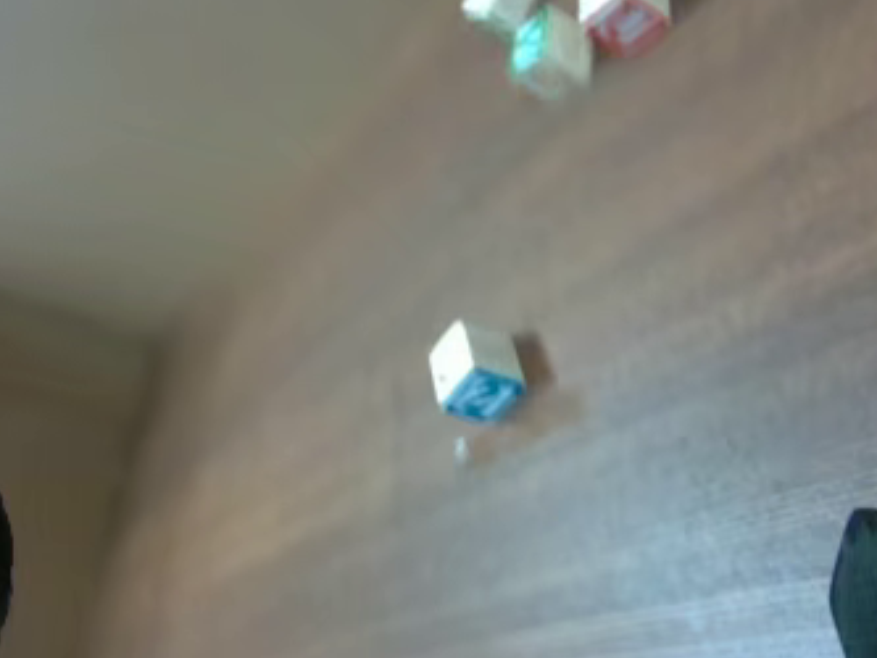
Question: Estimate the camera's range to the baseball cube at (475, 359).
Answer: Estimated at 0.375 m.

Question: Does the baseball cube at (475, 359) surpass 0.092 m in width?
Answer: No

